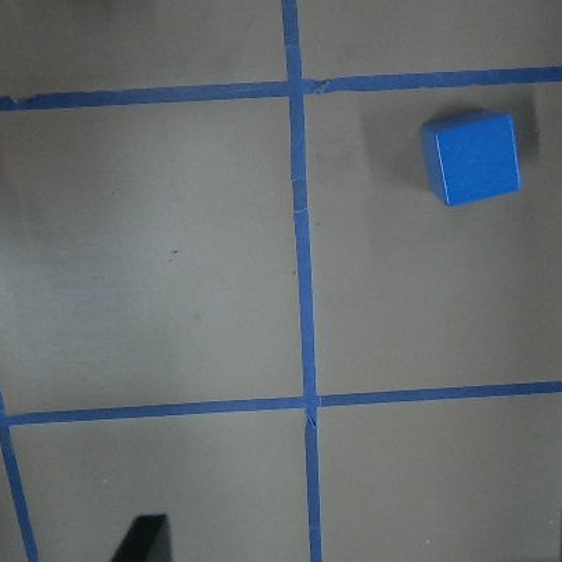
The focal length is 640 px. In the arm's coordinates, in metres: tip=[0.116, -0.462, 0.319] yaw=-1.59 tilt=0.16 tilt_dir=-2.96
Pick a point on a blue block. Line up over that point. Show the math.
Blue block: at (469, 147)
Going straight down, the gripper lands at: (316, 255)
Offset right in the image ≈ 0.097 m
Offset up in the image ≈ 0.077 m
Image right, in the arm's axes = (cos(yaw), sin(yaw)) = (cos(-1.59), sin(-1.59)) = (-0.019, -1.000)
Image up, in the arm's axes = (-sin(yaw), cos(yaw)) = (1.000, -0.019)
Move = offset right × image right + offset up × image up = 0.097 × (-0.019, -1.000) + 0.077 × (1.000, -0.019) = (0.075, -0.098) m
Goal = tip + move = (0.116, -0.462) + (0.075, -0.098) = (0.191, -0.560) m
Distance to move = √(0.075² + (-0.098)²) = 0.123 m
Lined up before the move (within 0.02 m)? 0.123 ≥ 0.02, so no
